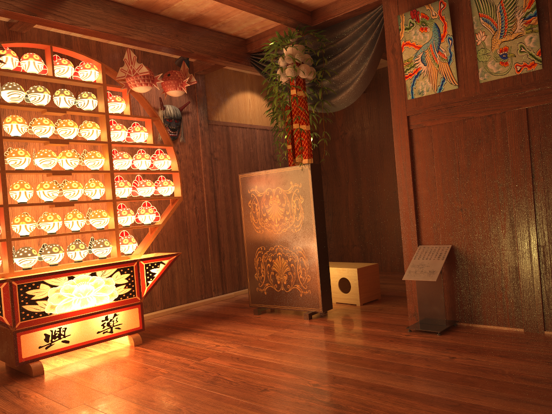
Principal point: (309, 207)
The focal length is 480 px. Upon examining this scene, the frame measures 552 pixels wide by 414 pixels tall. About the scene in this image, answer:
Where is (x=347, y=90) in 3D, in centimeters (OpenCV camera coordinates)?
(31, -93, 383)

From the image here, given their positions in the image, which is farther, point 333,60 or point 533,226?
point 333,60

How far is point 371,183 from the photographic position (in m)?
6.07

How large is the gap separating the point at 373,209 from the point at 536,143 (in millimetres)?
3213

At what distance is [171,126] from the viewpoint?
470cm

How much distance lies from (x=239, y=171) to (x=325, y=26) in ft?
6.67

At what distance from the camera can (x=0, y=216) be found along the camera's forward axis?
3.09 metres

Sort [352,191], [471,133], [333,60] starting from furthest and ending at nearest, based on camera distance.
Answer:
[352,191] → [333,60] → [471,133]

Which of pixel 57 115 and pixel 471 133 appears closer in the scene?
pixel 471 133

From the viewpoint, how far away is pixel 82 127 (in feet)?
11.5

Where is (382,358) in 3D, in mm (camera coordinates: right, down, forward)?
(423, 876, 2760)

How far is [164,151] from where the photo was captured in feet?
15.4

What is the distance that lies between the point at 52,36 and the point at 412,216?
3.28m

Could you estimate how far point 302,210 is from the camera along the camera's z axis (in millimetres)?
3882

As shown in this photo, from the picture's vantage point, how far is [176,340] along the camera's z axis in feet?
11.6

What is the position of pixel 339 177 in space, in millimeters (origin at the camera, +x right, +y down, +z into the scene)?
(409, -401, 6384)

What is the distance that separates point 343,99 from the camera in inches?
153

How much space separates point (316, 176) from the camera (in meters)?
3.87

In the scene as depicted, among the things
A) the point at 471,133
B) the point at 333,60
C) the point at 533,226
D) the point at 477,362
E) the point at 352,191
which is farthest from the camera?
the point at 352,191

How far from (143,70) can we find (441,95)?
84.8 inches

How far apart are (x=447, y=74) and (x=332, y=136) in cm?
325

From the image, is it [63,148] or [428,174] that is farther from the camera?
[63,148]

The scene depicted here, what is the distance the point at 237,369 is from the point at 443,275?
1568 mm
